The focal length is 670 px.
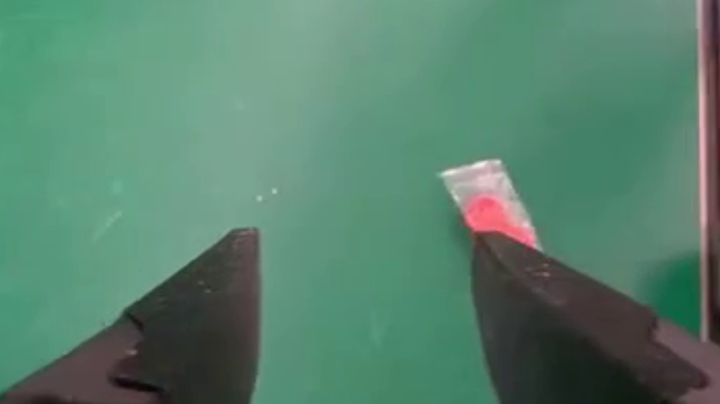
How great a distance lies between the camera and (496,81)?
37.0cm

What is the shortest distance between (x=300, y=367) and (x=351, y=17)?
0.177 m

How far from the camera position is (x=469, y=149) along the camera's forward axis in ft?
1.142

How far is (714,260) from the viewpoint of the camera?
15.61 inches

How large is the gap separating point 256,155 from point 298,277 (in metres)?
0.057

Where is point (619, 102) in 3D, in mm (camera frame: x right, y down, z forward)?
(154, -61, 408)

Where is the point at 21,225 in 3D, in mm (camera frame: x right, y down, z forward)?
(-129, 9, 246)

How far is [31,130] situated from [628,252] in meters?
0.302

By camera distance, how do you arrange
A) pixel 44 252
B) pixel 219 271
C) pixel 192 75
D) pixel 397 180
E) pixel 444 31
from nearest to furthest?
pixel 219 271 → pixel 44 252 → pixel 192 75 → pixel 397 180 → pixel 444 31

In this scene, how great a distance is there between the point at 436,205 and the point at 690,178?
180mm

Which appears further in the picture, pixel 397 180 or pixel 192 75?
pixel 397 180

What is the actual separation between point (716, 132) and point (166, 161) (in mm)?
346

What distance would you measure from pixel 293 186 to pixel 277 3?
9.7cm

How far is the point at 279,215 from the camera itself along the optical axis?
29.2 centimetres

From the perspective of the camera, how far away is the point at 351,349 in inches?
11.35

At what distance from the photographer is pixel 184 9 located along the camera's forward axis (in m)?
0.303

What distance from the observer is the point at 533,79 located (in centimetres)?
38.3

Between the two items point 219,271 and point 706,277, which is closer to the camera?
point 219,271

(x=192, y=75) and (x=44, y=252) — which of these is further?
(x=192, y=75)

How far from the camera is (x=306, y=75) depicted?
0.320 metres

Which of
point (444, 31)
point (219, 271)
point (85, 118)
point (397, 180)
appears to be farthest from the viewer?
point (444, 31)

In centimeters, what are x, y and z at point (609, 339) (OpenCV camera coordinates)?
(2.6, 1.4, 7.3)

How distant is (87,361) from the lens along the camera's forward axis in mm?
64
